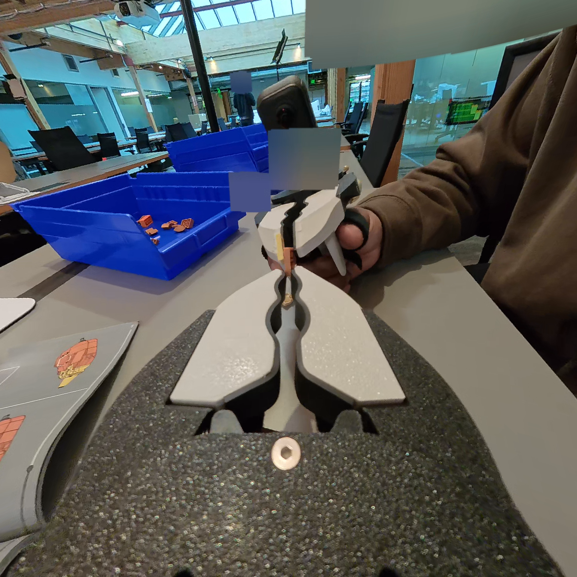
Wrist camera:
- range offset point (363,249) behind point (263,368): 0.171 meters
- less depth (point (507,407) vs point (149,252)): point (507,407)
- more remote of point (281,412) and point (117,190): point (117,190)
- point (505,297) depth (from camera): 0.259 meters
